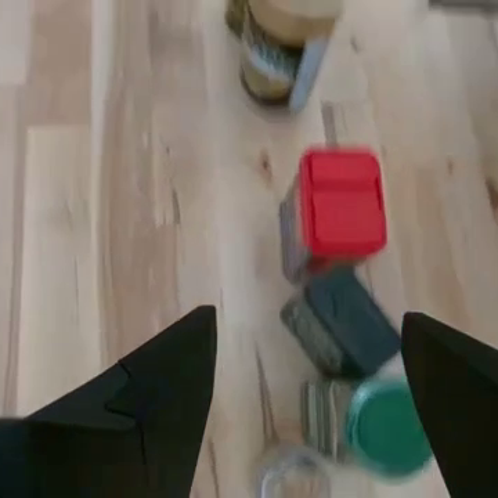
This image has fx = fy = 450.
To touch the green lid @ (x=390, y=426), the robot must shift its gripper 4.3 centimetres right, 8.8 centimetres down and 6.5 centimetres forward.
